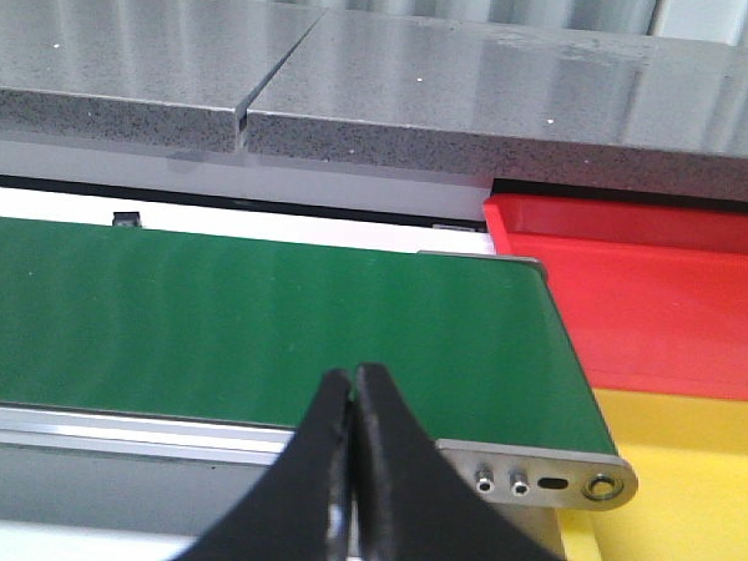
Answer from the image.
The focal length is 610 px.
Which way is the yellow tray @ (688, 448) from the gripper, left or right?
To reach the yellow tray @ (688, 448), the hand has to go right.
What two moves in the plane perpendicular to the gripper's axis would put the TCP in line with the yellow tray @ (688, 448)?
To line the gripper up with the yellow tray @ (688, 448) in its own frame, it should move 18 cm to the right and 15 cm down.
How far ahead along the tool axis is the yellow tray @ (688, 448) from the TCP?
Depth-wise, along the approach, the yellow tray @ (688, 448) lies in front of the fingers by 18 cm.
